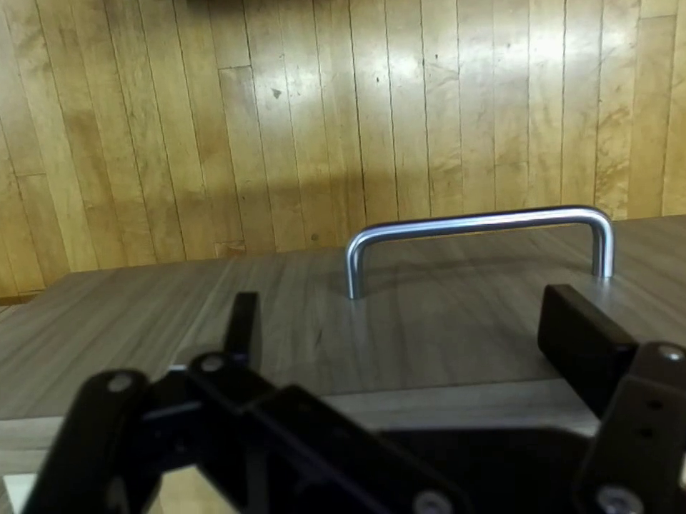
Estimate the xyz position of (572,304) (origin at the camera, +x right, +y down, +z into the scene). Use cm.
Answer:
(6.2, 1.3, 14.9)

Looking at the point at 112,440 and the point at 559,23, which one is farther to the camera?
the point at 559,23

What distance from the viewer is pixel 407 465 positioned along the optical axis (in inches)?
3.09

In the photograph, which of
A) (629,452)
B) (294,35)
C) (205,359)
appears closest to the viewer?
(629,452)

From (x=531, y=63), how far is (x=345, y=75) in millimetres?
300

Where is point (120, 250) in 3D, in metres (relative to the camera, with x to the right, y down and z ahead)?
(-0.409, -0.011, 0.934)

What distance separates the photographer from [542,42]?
868 mm

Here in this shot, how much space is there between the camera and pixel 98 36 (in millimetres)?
844

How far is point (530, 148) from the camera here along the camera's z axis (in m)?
0.92

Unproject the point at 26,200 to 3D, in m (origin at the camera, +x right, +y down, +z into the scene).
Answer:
(-0.568, -0.101, 0.900)

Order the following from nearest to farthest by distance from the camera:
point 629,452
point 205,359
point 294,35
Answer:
point 629,452, point 205,359, point 294,35

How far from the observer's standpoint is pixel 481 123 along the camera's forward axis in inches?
35.54

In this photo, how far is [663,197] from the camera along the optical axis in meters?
0.96

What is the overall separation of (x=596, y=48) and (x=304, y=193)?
1.718 feet

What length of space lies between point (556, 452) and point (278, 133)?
0.85 meters

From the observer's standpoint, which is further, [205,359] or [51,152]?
[51,152]

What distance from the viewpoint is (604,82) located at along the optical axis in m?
0.89

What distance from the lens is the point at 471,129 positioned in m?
0.91

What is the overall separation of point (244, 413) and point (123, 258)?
92.8 cm

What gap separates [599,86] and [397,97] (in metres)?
0.33

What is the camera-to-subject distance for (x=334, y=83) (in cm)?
87.4

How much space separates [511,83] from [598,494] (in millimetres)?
903
